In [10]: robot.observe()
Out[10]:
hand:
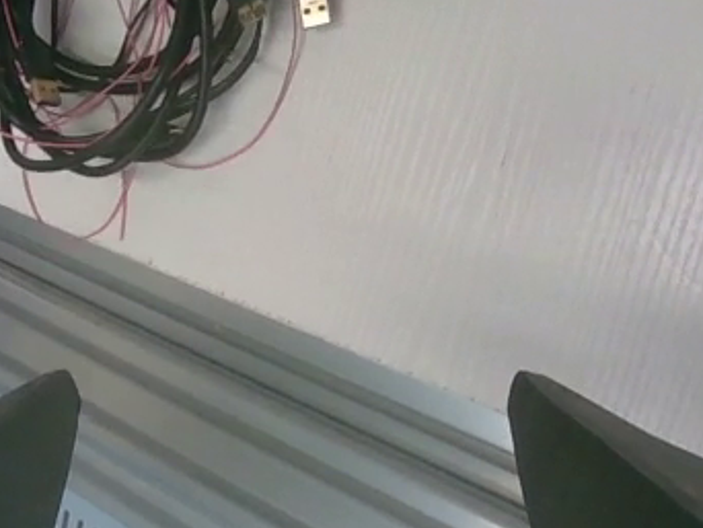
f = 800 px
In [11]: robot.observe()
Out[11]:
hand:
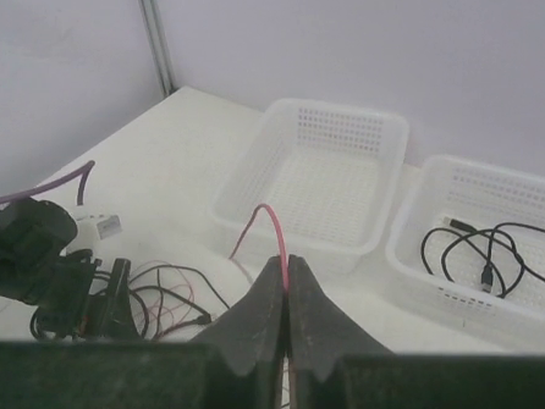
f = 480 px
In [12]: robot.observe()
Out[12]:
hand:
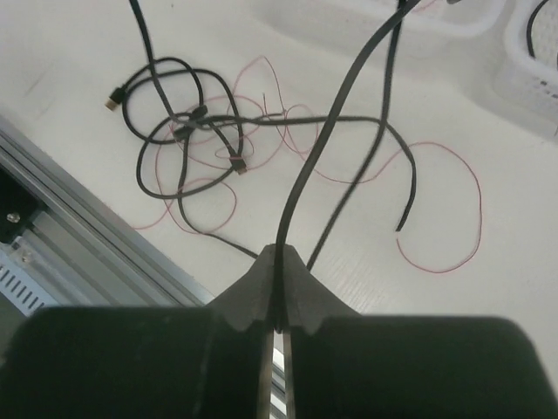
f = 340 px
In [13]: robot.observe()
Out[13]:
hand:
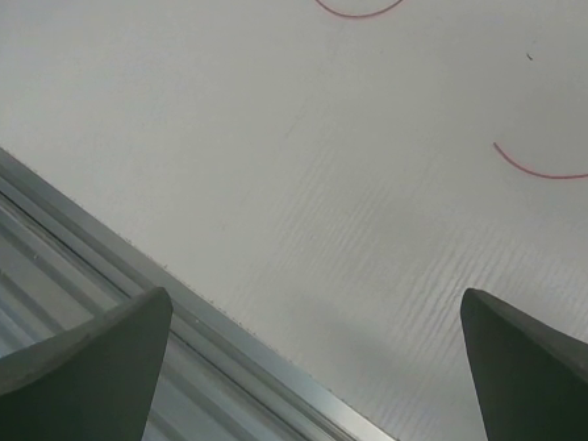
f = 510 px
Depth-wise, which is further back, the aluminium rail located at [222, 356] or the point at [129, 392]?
The aluminium rail located at [222, 356]
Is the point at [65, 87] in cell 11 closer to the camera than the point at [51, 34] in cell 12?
No
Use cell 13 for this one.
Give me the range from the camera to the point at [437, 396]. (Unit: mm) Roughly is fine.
270 mm
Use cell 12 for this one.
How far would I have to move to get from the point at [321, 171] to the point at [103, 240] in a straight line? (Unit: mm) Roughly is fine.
290 mm
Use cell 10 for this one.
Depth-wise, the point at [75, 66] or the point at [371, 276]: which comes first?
The point at [371, 276]
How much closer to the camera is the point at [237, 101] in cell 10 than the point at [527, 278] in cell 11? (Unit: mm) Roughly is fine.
355 mm
